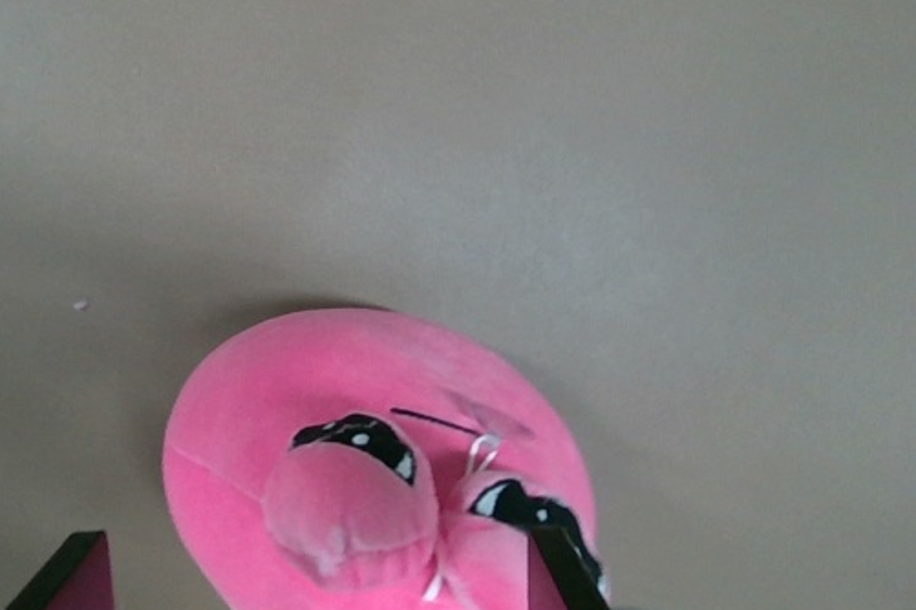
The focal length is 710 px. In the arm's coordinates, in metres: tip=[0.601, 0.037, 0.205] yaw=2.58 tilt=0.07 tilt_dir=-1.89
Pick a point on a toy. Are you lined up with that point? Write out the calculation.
Toy: pixel (364, 464)
Spot straight below the gripper: (324, 517)
Offset right in the picture ≈ 0.010 m
Offset up in the picture ≈ 0.010 m
Picture right, in the arm's axes = (cos(yaw), sin(yaw)) = (cos(2.58), sin(2.58)) = (-0.846, 0.533)
Picture up, in the arm's axes = (-sin(yaw), cos(yaw)) = (-0.533, -0.846)
Move = offset right · picture right + offset up · picture up = 0.010 · (-0.846, 0.533) + 0.010 · (-0.533, -0.846) = (-0.014, -0.003) m
Goal = tip + move = (0.601, 0.037) + (-0.014, -0.003) = (0.587, 0.034) m
Length of the move = √((-0.014)² + (-0.003)²) = 0.014 m
Lined up (within 0.02 m)? 0.014 < 0.02, so yes
